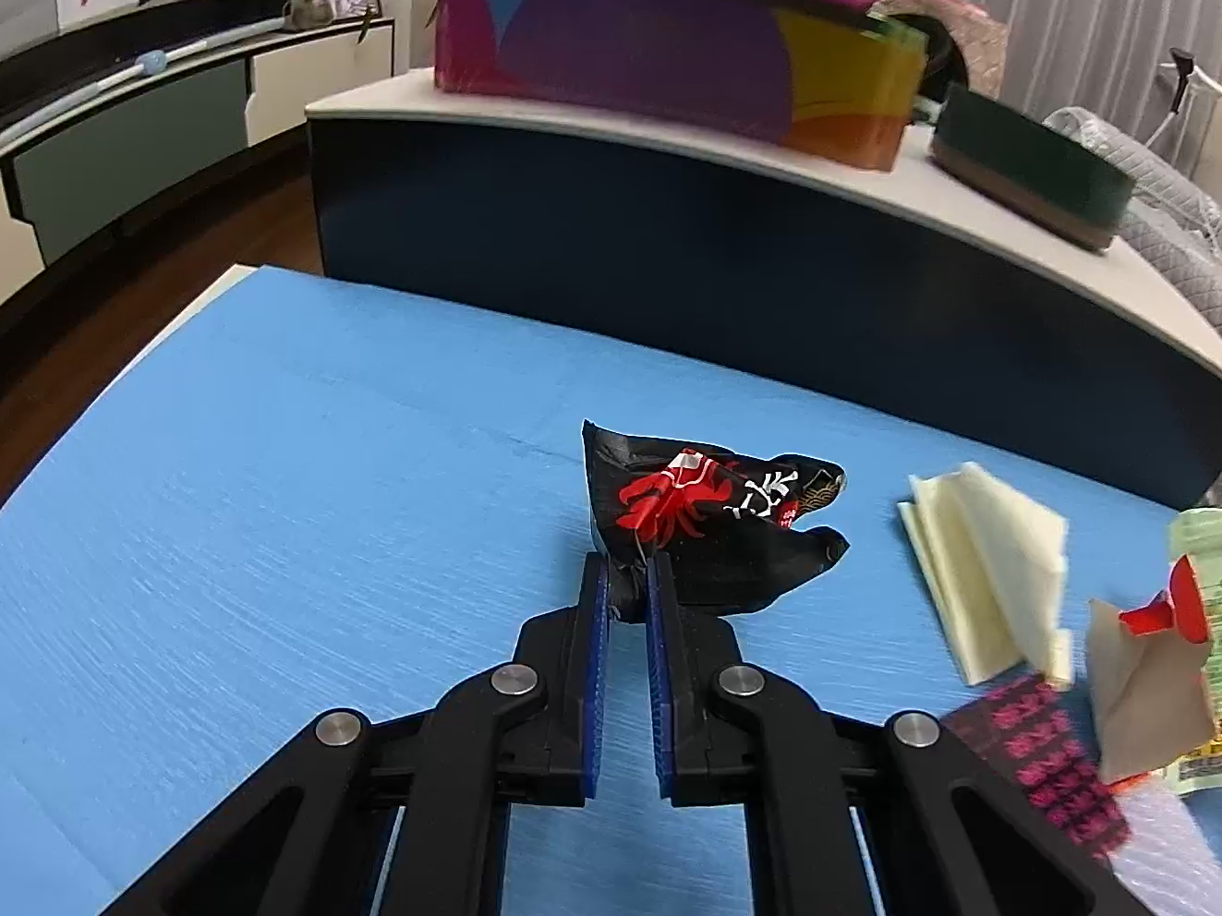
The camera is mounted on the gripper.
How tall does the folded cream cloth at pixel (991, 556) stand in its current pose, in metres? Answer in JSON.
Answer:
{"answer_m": 0.044}
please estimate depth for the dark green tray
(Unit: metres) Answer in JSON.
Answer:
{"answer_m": 0.230}
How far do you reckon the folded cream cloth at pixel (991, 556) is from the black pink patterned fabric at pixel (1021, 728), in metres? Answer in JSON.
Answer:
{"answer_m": 0.063}
